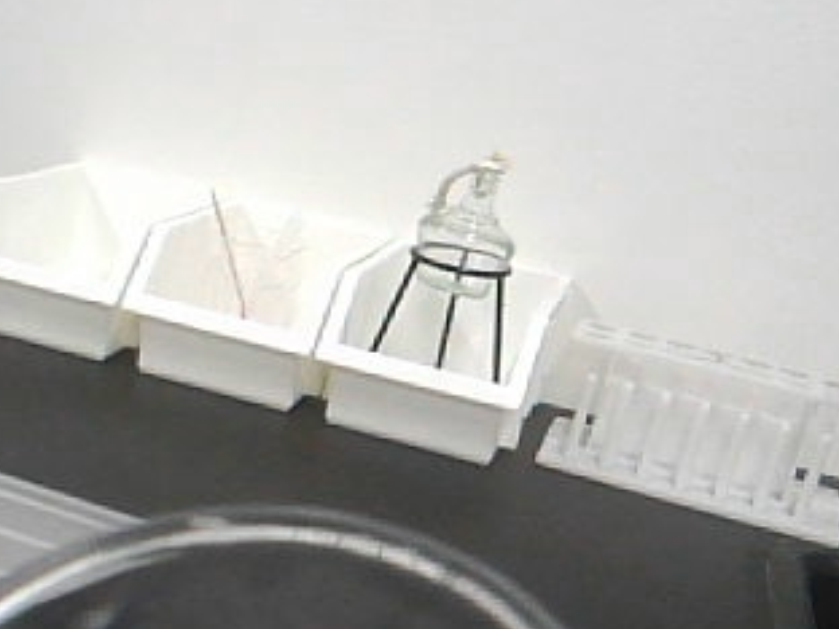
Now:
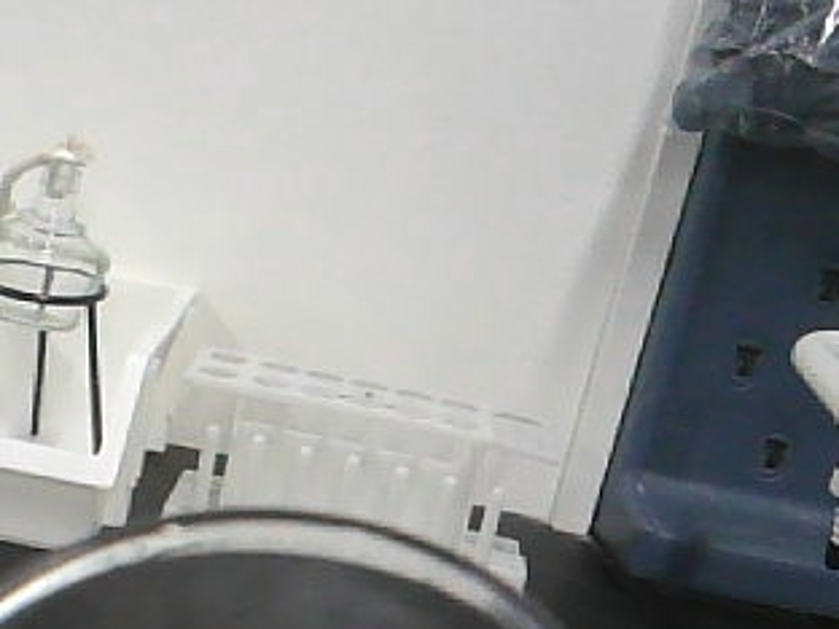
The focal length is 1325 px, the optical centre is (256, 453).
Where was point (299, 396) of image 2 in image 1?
[662, 355]
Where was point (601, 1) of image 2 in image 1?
out of view
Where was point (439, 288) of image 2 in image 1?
[780, 283]
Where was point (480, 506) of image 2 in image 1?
[804, 464]
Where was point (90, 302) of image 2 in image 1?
[498, 276]
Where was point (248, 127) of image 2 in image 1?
[628, 149]
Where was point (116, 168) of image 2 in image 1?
[518, 179]
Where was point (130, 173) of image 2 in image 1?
[528, 184]
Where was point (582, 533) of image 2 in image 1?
out of view
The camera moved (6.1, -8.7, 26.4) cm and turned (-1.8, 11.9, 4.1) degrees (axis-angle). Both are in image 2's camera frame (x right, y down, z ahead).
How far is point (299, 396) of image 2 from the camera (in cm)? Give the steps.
Match in image 1: (662, 355)
Lens distortion: small
Corrected for the turn = (662, 355) rotated by (1.8, -11.9, -4.1) degrees = (367, 300)
Shift in y = 300 − 396 = -96 px
Pixels from centre = 300 − 453 = -153 px
Depth = (focal length × move down − pixels from centre × move ahead) / shift = (1325 × (-8.7) − (-153) × 26.4) / (-96) = (-11527.5 − (-4039.2)) / (-96) = -7488.3 / (-96) = 78.0 cm
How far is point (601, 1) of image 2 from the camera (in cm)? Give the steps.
Match in image 1: out of view, so can't triangulate
Depth by eye ≈ 82.7 cm
